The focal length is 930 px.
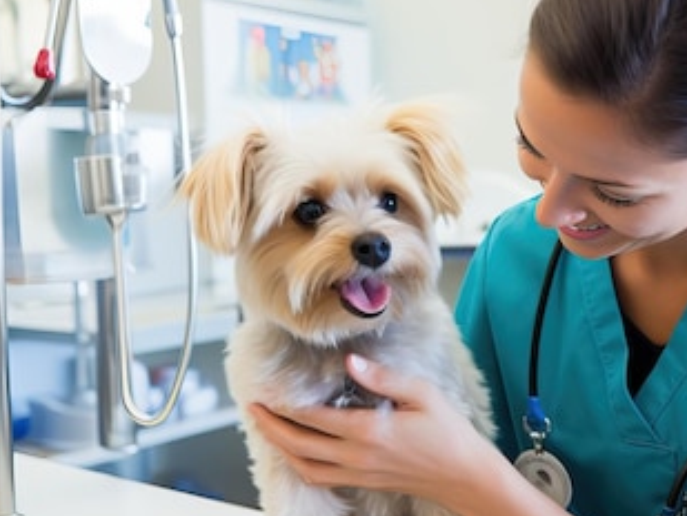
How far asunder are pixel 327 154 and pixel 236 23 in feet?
5.93

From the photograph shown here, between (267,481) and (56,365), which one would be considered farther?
(56,365)

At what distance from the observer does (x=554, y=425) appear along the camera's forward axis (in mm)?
1067

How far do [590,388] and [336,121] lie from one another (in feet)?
1.33

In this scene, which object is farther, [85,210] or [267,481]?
[85,210]

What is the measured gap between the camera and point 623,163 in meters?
0.83

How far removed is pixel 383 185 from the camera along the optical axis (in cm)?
96

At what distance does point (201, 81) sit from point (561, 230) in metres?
1.84

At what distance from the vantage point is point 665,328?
1.02 m

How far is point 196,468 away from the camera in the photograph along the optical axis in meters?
2.63

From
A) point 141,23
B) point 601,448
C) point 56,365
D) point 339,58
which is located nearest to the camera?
point 601,448

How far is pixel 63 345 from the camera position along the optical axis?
2.36 meters

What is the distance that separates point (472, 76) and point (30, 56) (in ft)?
4.53

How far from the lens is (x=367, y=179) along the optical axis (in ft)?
3.14

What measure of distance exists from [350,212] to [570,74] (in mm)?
260

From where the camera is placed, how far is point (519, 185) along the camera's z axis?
249cm

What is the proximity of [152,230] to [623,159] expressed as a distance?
179 cm

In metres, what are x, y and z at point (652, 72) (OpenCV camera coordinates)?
(0.27, -0.16, 0.79)

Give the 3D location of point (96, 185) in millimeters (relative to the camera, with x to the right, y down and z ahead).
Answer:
(-307, -90, 1201)

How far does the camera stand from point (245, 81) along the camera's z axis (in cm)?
269

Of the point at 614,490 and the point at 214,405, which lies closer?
the point at 614,490

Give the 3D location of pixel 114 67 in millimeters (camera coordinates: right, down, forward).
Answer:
(-284, -237, 1204)

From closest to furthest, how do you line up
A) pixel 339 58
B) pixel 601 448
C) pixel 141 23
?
pixel 601 448
pixel 141 23
pixel 339 58
